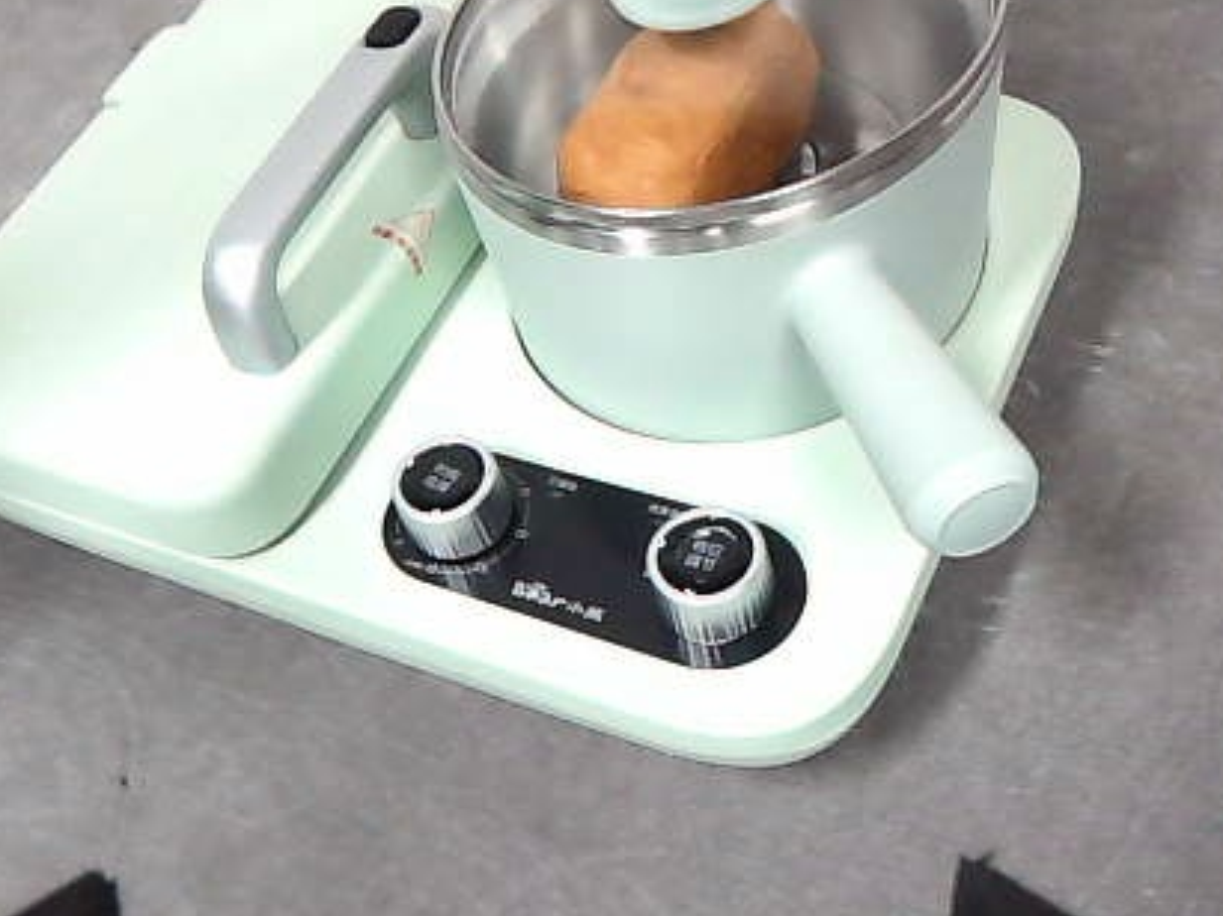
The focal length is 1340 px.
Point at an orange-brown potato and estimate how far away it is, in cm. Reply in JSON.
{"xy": [700, 111], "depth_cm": 37.0}
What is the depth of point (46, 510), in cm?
46.1
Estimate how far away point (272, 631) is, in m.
0.481
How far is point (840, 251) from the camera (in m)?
0.344
